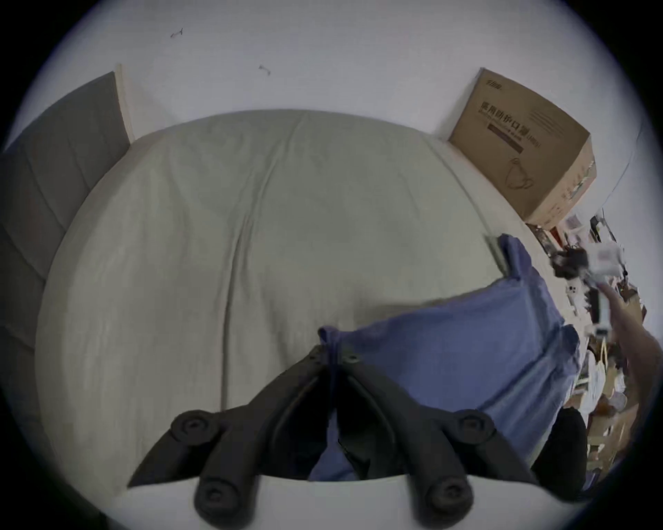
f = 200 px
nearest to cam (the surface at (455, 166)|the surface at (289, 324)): the surface at (289, 324)
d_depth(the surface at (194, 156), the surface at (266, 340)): 6.0 inches
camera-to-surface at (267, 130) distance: 17.0 inches
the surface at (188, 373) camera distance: 5.6 inches
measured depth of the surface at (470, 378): 6.7 inches
